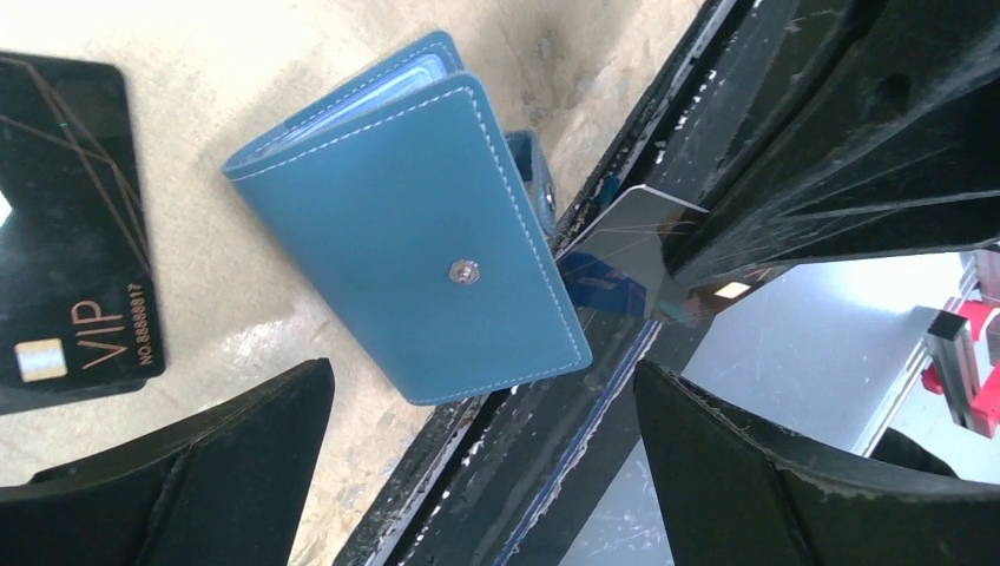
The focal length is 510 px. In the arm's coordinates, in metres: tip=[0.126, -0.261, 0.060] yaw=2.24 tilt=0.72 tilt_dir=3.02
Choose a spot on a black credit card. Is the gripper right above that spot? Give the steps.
Black credit card: at (81, 342)
Where the gripper would land: (449, 342)
Error right in the image ≈ -0.095 m
Error up in the image ≈ 0.012 m
Image right, in the arm's axes = (cos(yaw), sin(yaw)) = (cos(2.24), sin(2.24)) = (-0.620, 0.784)
Image up, in the arm's axes = (-sin(yaw), cos(yaw)) = (-0.784, -0.620)
Move = error right × image right + error up × image up = -0.095 × (-0.620, 0.784) + 0.012 × (-0.784, -0.620) = (0.049, -0.082) m
New position = tip + move = (0.126, -0.261) + (0.049, -0.082) = (0.175, -0.343) m
Length of the move = √(0.049² + (-0.082)²) = 0.096 m
Lined up (within 0.02 m)? 0.096 ≥ 0.02, so no
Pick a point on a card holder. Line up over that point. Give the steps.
Card holder: at (380, 183)
Where the gripper would land: (449, 342)
Error right in the image ≈ -0.020 m
Error up in the image ≈ 0.054 m
Image right, in the arm's axes = (cos(yaw), sin(yaw)) = (cos(2.24), sin(2.24)) = (-0.620, 0.784)
Image up, in the arm's axes = (-sin(yaw), cos(yaw)) = (-0.784, -0.620)
Move = error right × image right + error up × image up = -0.020 × (-0.620, 0.784) + 0.054 × (-0.784, -0.620) = (-0.030, -0.049) m
New position = tip + move = (0.126, -0.261) + (-0.030, -0.049) = (0.096, -0.310) m
Length of the move = √((-0.030)² + (-0.049)²) = 0.057 m
Lined up before the move (within 0.02 m)? 0.057 ≥ 0.02, so no
